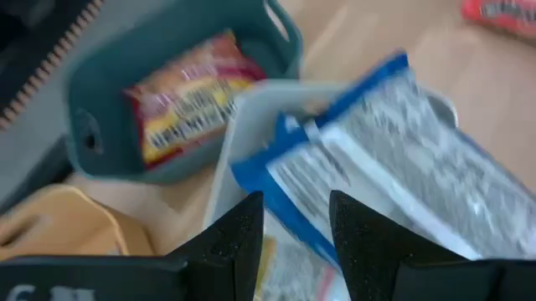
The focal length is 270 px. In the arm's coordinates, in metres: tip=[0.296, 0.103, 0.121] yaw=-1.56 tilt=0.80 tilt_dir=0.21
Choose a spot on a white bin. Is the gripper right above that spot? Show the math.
White bin: pixel (276, 96)
Where the gripper would land: (315, 241)
Offset right in the picture: about -0.016 m
Offset up in the picture: about 0.090 m
Picture right, in the arm's axes = (cos(yaw), sin(yaw)) = (cos(-1.56), sin(-1.56)) = (0.011, -1.000)
Picture up, in the arm's axes = (-sin(yaw), cos(yaw)) = (1.000, 0.011)
Move = offset right * picture right + offset up * picture up = -0.016 * (0.011, -1.000) + 0.090 * (1.000, 0.011) = (0.090, 0.017) m
New position = tip + move = (0.296, 0.103) + (0.090, 0.017) = (0.386, 0.120) m
Distance to move = sqrt(0.090^2 + 0.017^2) = 0.092 m
Lined up (within 0.02 m)? 0.092 >= 0.02, so no
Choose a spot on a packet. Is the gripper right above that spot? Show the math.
Packet: pixel (181, 99)
Where the gripper would land: (315, 241)
Offset right in the picture: about -0.109 m
Offset up in the picture: about 0.120 m
Picture right, in the arm's axes = (cos(yaw), sin(yaw)) = (cos(-1.56), sin(-1.56)) = (0.011, -1.000)
Picture up, in the arm's axes = (-sin(yaw), cos(yaw)) = (1.000, 0.011)
Move = offset right * picture right + offset up * picture up = -0.109 * (0.011, -1.000) + 0.120 * (1.000, 0.011) = (0.119, 0.110) m
New position = tip + move = (0.296, 0.103) + (0.119, 0.110) = (0.415, 0.213) m
Distance to move = sqrt(0.119^2 + 0.110^2) = 0.162 m
Lined up (within 0.02 m)? 0.162 >= 0.02, so no
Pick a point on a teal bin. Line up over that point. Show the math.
Teal bin: pixel (105, 153)
Where the gripper would land: (315, 241)
Offset right in the picture: about -0.178 m
Offset up in the picture: about 0.074 m
Picture right, in the arm's axes = (cos(yaw), sin(yaw)) = (cos(-1.56), sin(-1.56)) = (0.011, -1.000)
Picture up, in the arm's axes = (-sin(yaw), cos(yaw)) = (1.000, 0.011)
Move = offset right * picture right + offset up * picture up = -0.178 * (0.011, -1.000) + 0.074 * (1.000, 0.011) = (0.072, 0.179) m
New position = tip + move = (0.296, 0.103) + (0.072, 0.179) = (0.368, 0.282) m
Distance to move = sqrt(0.072^2 + 0.179^2) = 0.193 m
Lined up already (within 0.02 m)? 0.193 >= 0.02, so no
